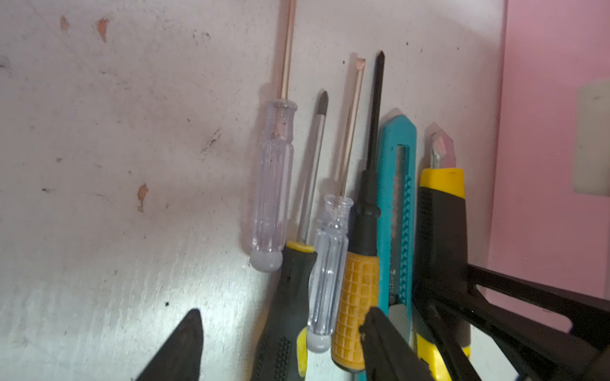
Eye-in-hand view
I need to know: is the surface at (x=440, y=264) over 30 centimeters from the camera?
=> No.
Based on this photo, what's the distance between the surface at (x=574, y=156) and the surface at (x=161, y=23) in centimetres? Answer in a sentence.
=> I get 20.4 centimeters.
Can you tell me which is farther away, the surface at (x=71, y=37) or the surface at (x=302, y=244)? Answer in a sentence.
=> The farther one is the surface at (x=302, y=244).
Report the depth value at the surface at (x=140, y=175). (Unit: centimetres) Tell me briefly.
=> Somewhere near 11.7 centimeters.
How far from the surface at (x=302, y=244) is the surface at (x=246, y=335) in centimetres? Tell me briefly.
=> Close to 5.1 centimeters.
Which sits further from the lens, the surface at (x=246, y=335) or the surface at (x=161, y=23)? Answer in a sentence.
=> It's the surface at (x=246, y=335).
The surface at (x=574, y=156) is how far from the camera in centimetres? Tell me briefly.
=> 15.6 centimeters.
